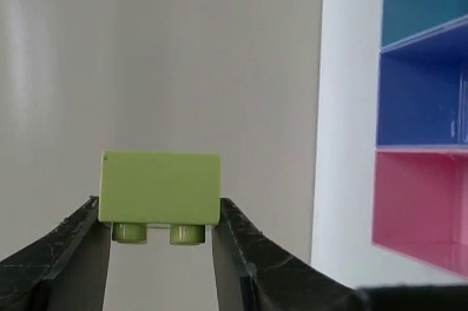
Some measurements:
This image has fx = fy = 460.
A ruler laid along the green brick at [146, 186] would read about 3 centimetres.
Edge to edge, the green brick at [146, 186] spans 2 centimetres.
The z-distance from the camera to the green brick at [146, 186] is 12 centimetres.
